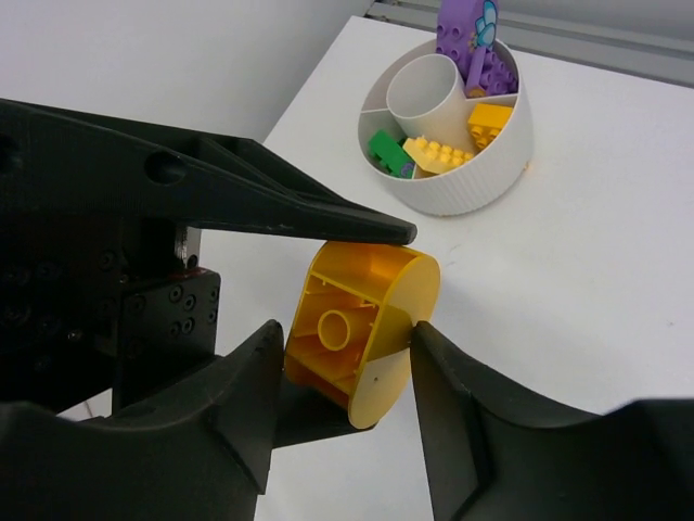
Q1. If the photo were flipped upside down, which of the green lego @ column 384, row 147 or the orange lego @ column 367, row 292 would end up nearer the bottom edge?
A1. the green lego

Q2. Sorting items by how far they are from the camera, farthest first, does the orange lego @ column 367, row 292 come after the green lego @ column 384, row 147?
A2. yes

